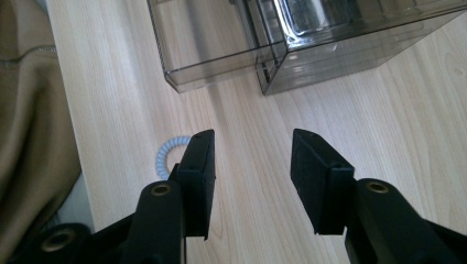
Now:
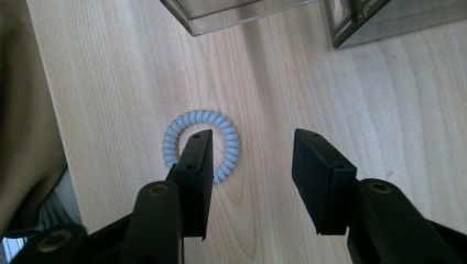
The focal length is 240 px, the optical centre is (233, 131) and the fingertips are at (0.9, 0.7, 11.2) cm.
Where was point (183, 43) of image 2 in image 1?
[168, 94]
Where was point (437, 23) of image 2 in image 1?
[320, 80]
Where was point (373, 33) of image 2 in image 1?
[285, 85]
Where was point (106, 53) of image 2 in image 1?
[116, 101]
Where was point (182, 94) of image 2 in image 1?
[168, 126]
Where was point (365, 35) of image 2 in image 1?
[280, 86]
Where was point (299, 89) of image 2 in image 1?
[244, 121]
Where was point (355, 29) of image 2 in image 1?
[270, 80]
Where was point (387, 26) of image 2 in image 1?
[292, 81]
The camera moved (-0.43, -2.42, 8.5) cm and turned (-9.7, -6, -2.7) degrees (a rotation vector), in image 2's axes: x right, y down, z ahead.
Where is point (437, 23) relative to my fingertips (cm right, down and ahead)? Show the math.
Same point in image 1: (320, 80)
Lens distortion: small
Without the rotation = (320, 80) rotated by (9.7, 6, 2.7) degrees = (359, 37)
Shift in x = 359 − 437 = -78 px
Pixels from centre = 359 − 233 = 126 px
Depth = (focal length × move right − pixels from centre × move ahead) / shift = (240 × (-0.43) − 126 × 8.5) / (-78) = (-103.2 − 1071) / (-78) = -1174.2 / (-78) = 15.1 cm
Right of the camera ≈ 13.0 cm
Down from the camera ≈ -6.8 cm
Offset = (right, down, depth) − fingertips = (13.0, -6.8, 15.1) − (0.9, 0.7, 11.2) = (12.1, -7.5, 3.9) cm
Would the fingertips close on that exact spot? no
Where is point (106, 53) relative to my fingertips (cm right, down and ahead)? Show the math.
Same point in image 1: (116, 101)
Lens distortion: small
Without the rotation = (116, 101) rotated by (9.7, 6, 2.7) degrees = (145, 56)
Shift in x = 145 − 106 = 39 px
Pixels from centre = 145 − 233 = -88 px
Depth = (focal length × move right − pixels from centre × move ahead) / shift = (240 × (-0.43) − (-88) × 8.5) / 39 = (-103.2 − (-748)) / 39 = 644.8 / 39 = 16.5 cm
Right of the camera = (x − centre x) × depth / focal length = (106 − 233) × 16.5 / 240 = -8.7 cm
Down from the camera = (y − centre y) × depth / focal length = (53 − 131) × 16.5 / 240 = -5.4 cm
Offset = (right, down, depth) − fingertips = (-8.7, -5.4, 16.5) − (0.9, 0.7, 11.2) = (-9.6, -6.1, 5.3) cm
Would the fingertips close on that exact spot? no
